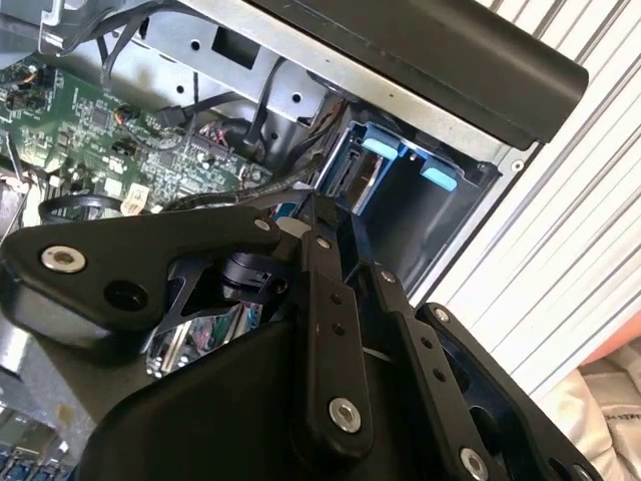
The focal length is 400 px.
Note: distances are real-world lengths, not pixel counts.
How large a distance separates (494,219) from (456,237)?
0.194 metres

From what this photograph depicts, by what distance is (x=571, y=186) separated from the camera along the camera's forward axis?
1.107ft

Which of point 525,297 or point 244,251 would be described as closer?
point 244,251

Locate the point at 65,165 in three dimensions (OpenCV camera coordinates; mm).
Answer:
(-213, -62, 330)

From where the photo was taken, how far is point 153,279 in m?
0.073

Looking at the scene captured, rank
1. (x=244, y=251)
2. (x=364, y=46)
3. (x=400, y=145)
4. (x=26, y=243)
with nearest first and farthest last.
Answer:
(x=26, y=243) < (x=244, y=251) < (x=364, y=46) < (x=400, y=145)

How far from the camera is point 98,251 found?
72 mm

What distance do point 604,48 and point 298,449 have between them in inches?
14.05

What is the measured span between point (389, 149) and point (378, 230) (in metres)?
0.104

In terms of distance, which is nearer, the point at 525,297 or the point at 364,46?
the point at 364,46

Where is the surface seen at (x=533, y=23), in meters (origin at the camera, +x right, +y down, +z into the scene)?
(0.156, -0.157, 0.285)

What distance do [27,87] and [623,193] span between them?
49.5 centimetres

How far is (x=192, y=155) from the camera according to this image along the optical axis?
323 mm

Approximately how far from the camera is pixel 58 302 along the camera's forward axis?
0.198 feet

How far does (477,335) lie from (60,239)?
41.8 centimetres

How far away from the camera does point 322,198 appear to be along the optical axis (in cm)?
15.5

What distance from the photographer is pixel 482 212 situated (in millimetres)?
178

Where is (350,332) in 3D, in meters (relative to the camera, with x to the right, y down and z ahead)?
(0.006, 0.019, 0.083)

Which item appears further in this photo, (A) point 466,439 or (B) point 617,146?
(B) point 617,146

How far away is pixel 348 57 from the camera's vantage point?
0.494 feet

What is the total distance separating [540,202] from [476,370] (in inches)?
11.70

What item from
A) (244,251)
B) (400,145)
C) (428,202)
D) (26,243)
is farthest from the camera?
(428,202)

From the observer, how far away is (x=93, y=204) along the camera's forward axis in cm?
22.4
